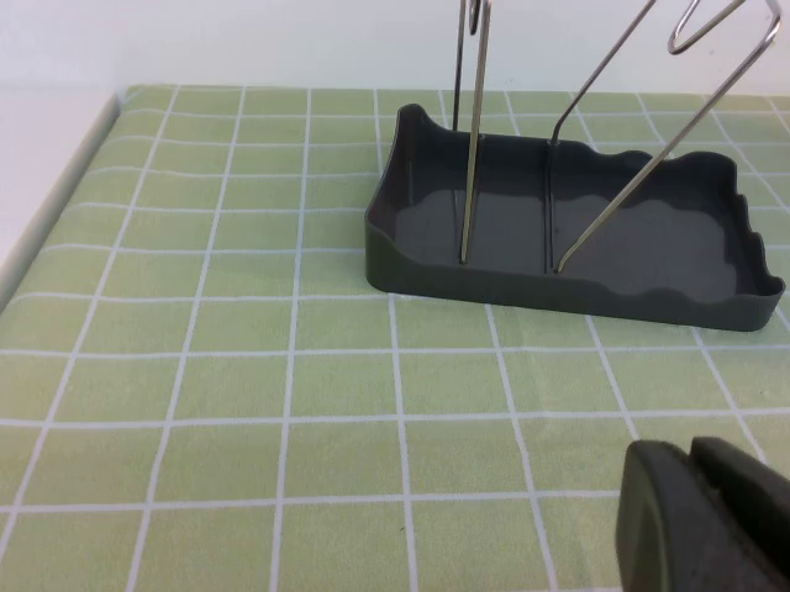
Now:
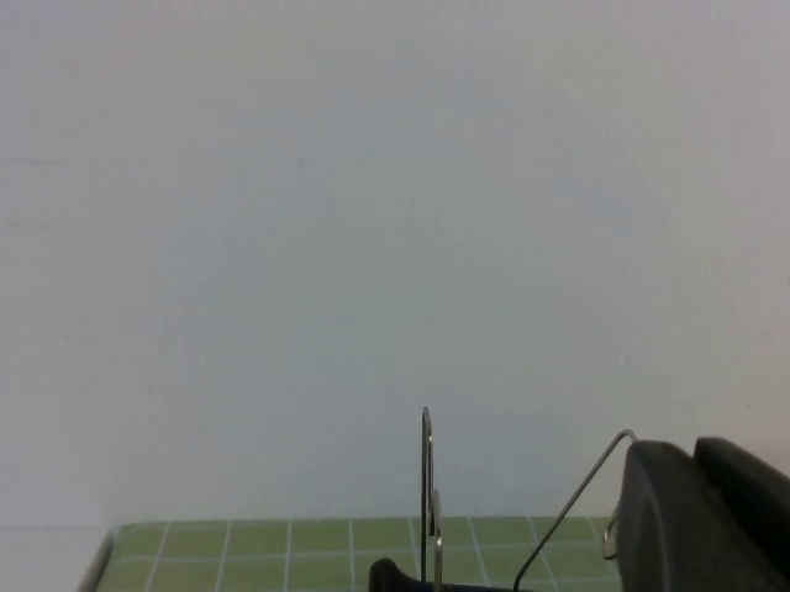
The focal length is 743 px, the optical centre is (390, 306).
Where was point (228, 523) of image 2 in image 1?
[243, 88]
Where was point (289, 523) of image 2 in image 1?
[308, 90]
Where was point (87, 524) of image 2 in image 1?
[91, 82]
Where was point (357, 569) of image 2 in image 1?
[383, 129]
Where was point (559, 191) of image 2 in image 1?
out of view
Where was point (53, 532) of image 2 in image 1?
[56, 88]
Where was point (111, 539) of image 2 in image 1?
[118, 100]
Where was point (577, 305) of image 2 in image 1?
out of view
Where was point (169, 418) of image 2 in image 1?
out of view
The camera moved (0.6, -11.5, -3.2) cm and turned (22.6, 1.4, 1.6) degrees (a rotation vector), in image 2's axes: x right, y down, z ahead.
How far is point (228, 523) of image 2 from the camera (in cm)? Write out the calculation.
Same point in image 1: (243, 88)
Lens distortion: small
Without the rotation = (243, 88) rotated by (-22.6, -1.4, -1.6) degrees = (227, 391)
Parallax in y = 391 - 523 = -132 px
Pixels from centre = 391 - 306 = 85 px
Depth = (focal length * move down - pixels from centre * move ahead) / parallax = (743 * (-11.5) - 85 * (-3.2)) / (-132) = (-8544.5 - (-272)) / (-132) = -8272.5 / (-132) = 62.7 cm
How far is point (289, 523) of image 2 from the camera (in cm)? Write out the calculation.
Same point in image 1: (308, 90)
Lens distortion: small
Without the rotation = (308, 90) rotated by (-22.6, -1.4, -1.6) degrees = (291, 392)
Parallax in y = 392 - 523 = -131 px
Pixels from centre = 392 - 306 = 86 px
Depth = (focal length * move down - pixels from centre * move ahead) / parallax = (743 * (-11.5) - 86 * (-3.2)) / (-131) = (-8544.5 - (-275.2)) / (-131) = -8269.3 / (-131) = 63.1 cm
